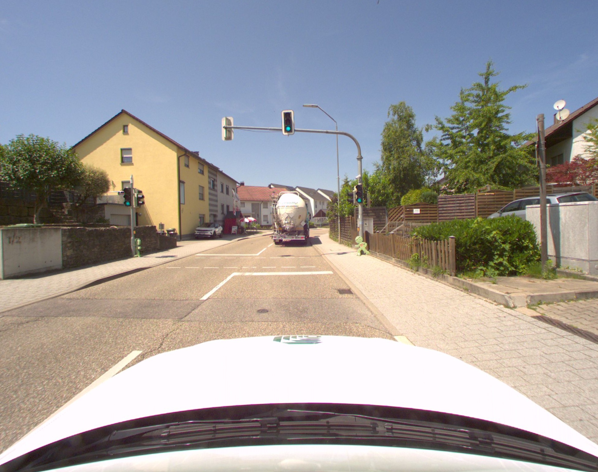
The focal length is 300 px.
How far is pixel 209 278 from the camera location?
8671 mm

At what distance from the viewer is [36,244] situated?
8.40 m

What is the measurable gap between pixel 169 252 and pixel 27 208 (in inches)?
259

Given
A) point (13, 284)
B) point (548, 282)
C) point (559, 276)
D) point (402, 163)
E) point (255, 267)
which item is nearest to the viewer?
point (548, 282)

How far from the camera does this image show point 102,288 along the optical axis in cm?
726

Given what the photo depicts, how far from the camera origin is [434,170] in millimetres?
23156

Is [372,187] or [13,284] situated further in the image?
[372,187]

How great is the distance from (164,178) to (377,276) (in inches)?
849

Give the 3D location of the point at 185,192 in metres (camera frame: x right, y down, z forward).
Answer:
(-10.07, -3.83, 25.84)

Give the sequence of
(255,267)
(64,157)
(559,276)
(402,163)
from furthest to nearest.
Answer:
(402,163) → (64,157) → (255,267) → (559,276)

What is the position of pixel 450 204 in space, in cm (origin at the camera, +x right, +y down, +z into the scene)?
(818, -172, 1606)

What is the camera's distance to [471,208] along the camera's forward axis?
1547 cm

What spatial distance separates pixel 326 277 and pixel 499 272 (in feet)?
13.5

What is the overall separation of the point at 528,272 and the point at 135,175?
26.2 meters

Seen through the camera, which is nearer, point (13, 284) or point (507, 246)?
point (507, 246)

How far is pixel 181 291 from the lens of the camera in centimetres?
703

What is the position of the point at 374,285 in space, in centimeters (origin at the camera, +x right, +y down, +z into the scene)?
(178, 115, 711)

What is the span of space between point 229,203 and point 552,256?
3958cm

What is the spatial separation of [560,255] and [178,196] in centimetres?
2407

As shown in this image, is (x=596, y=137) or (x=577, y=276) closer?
(x=577, y=276)

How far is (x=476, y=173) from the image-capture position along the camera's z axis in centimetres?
2181

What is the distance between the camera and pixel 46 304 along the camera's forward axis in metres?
5.75

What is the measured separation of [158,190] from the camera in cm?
2414
